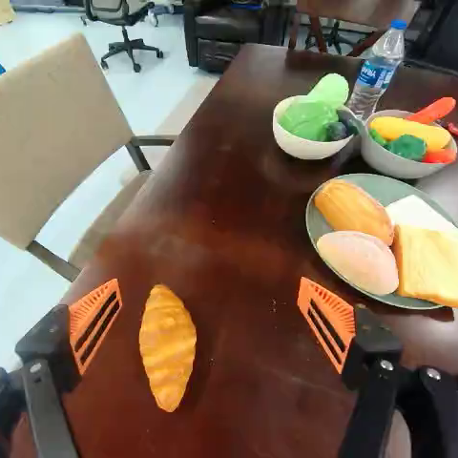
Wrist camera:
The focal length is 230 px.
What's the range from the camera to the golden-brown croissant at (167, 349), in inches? About 10.2 in.
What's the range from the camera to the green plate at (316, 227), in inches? About 15.3 in.
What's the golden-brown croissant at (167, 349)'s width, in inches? About 2.6 in.
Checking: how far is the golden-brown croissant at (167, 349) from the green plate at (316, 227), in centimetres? About 30.1 cm.
